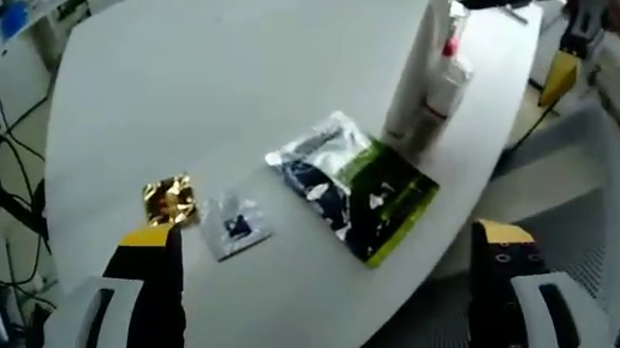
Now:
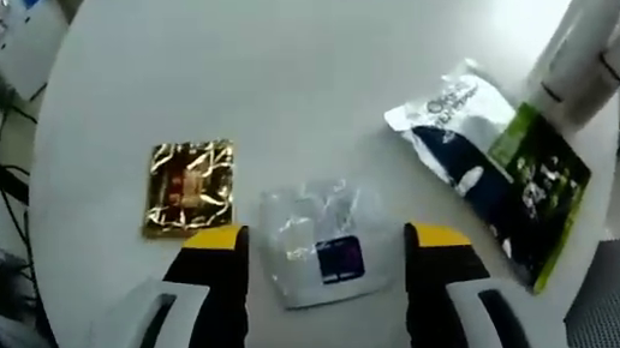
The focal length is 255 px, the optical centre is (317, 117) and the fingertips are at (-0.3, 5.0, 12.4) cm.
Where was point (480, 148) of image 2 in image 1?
[326, 173]
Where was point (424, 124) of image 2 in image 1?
[291, 160]
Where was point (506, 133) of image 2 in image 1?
[351, 162]
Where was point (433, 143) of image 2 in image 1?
[294, 171]
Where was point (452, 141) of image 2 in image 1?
[307, 169]
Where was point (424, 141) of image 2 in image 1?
[288, 170]
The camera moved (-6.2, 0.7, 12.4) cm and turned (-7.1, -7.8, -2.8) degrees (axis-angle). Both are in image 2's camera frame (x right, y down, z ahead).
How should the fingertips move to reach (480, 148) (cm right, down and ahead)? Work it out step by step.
In image 1: (326, 173)
Lens distortion: too large to triangulate
Depth ≈ 14.2 cm
Right of the camera ≈ 10.6 cm
Down from the camera ≈ 2.0 cm
From the fingertips = (right, down, depth) − fingertips = (10.6, 2.0, 14.2) − (-0.3, 5.0, 12.4) = (10.9, -3.0, 1.8) cm
Between the fingers? no
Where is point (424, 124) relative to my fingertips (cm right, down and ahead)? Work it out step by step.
In image 1: (291, 160)
Lens distortion: too large to triangulate
Depth ≈ 15.4 cm
Right of the camera ≈ 6.9 cm
Down from the camera ≈ 0.4 cm
From the fingertips = (right, down, depth) − fingertips = (6.9, 0.4, 15.4) − (-0.3, 5.0, 12.4) = (7.2, -4.6, 3.0) cm
Between the fingers? no
